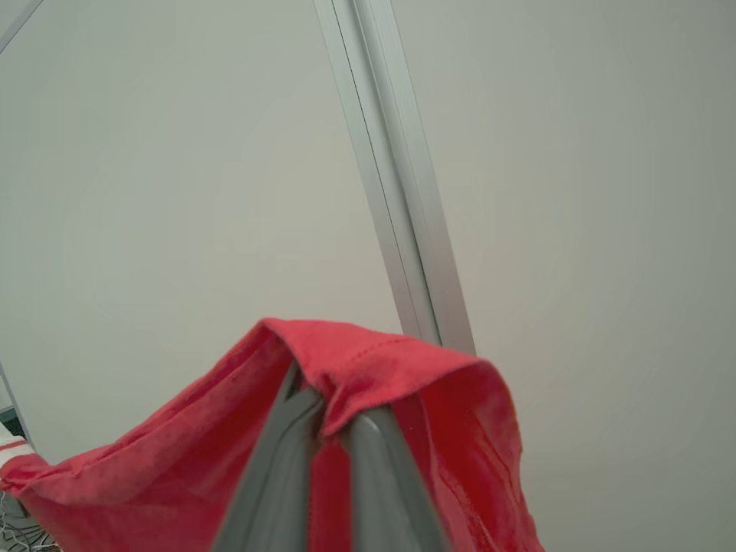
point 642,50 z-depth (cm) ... 30.4
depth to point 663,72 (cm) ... 30.2
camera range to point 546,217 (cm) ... 35.1
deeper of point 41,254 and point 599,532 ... point 41,254
